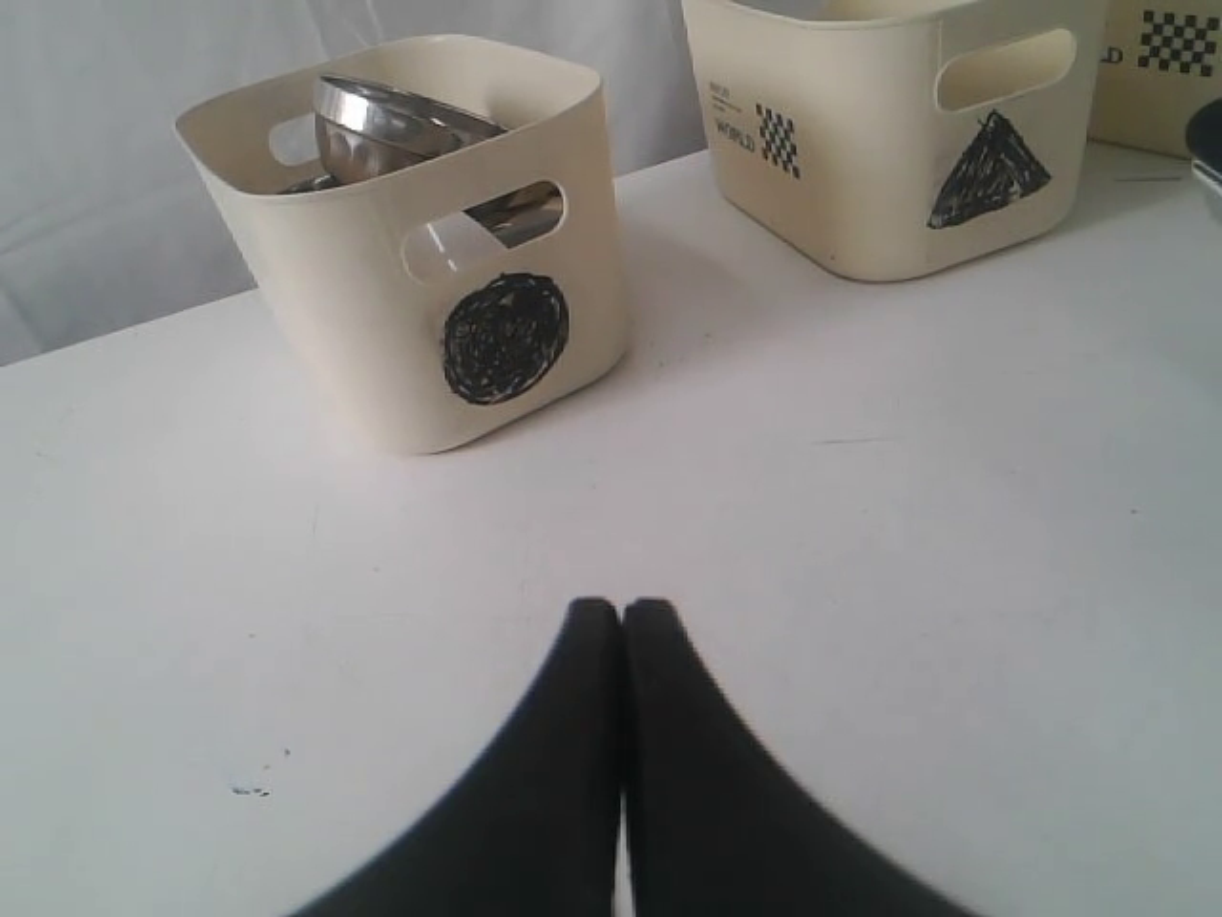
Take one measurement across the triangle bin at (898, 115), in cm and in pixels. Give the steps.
Physical size ≈ 22.2 cm
Edges: (709, 141), (1085, 141)
Size in pixels = 1085 - 709 = 376 px
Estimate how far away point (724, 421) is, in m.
0.44
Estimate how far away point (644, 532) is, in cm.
38.8
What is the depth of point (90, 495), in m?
0.49
